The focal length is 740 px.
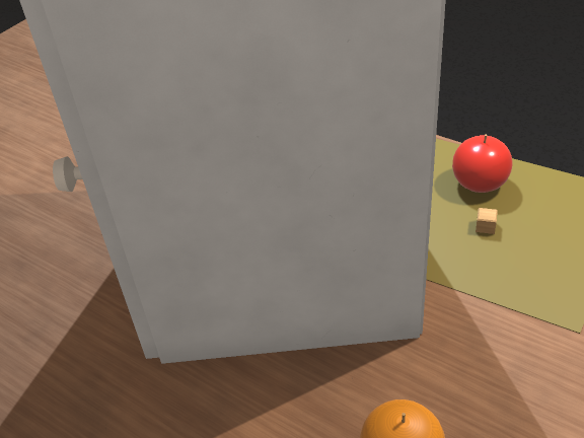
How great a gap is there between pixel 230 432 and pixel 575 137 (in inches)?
78.87

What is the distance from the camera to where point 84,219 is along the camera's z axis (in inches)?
33.56

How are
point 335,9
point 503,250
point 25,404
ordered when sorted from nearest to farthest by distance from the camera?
point 335,9 → point 25,404 → point 503,250

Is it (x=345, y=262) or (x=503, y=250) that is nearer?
(x=345, y=262)

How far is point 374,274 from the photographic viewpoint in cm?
62.9

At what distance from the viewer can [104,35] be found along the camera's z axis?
1.518ft

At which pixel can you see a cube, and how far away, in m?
(486, 220), 0.772 m

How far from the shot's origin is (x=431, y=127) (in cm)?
52.8

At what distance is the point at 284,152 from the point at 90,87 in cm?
14.1

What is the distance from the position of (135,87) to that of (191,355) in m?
0.291

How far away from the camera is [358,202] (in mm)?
572

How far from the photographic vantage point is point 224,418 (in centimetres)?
64.6

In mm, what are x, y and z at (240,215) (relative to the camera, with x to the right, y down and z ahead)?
(-40, -3, 573)

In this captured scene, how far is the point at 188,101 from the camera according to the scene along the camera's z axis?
0.500 m

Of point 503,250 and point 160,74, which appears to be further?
point 503,250

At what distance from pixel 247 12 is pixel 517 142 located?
2.034 meters

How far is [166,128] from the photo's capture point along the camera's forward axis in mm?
513

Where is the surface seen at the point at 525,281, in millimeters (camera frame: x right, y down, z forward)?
(230, 61, 733)
